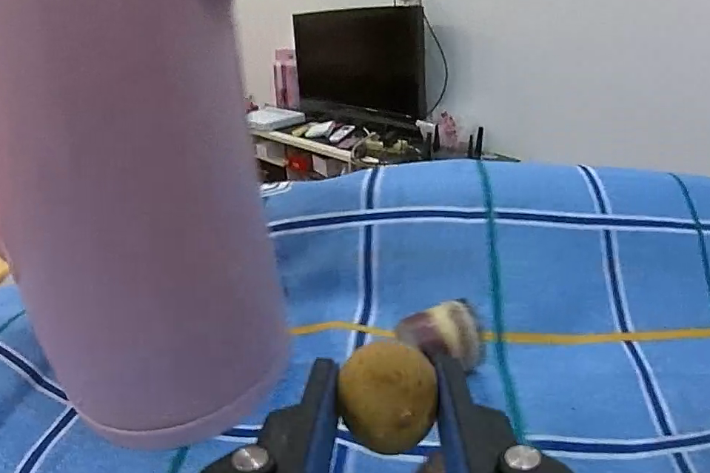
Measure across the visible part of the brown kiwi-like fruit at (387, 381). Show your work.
True size ≈ 2.8 cm
Edge pixels: (387, 340), (387, 454)
Apparent size = 454 - 340 = 114 px
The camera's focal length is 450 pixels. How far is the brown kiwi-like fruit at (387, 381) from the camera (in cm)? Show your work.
Depth = focal length * true size / apparent size = 450 * 2.8 / 114 = 11.1 cm
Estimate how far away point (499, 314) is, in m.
0.251
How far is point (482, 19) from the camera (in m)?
1.424
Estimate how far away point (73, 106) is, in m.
0.116
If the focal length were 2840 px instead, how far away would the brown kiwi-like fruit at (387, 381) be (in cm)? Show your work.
Depth = focal length * true size / apparent size = 2840 * 2.8 / 114 = 69.8 cm
